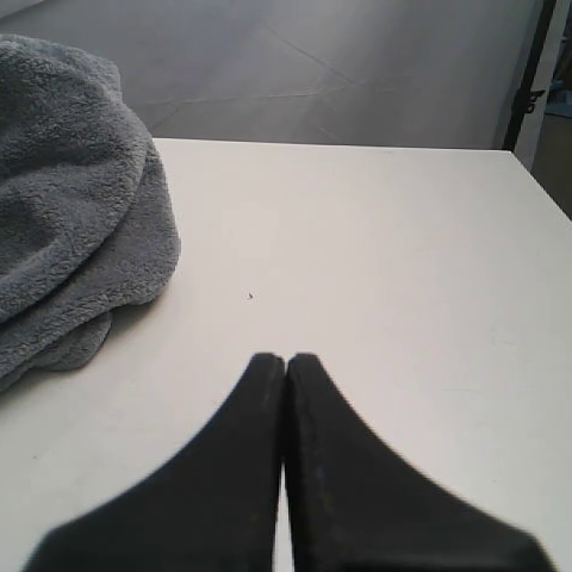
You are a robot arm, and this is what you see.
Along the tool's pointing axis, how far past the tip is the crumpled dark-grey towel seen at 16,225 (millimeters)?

around 229 mm

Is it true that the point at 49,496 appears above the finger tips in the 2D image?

nope

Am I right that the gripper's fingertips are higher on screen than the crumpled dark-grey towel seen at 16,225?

nope

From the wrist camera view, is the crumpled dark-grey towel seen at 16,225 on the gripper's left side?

yep

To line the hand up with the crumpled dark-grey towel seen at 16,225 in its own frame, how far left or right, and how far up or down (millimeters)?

150 mm left / 26 mm down

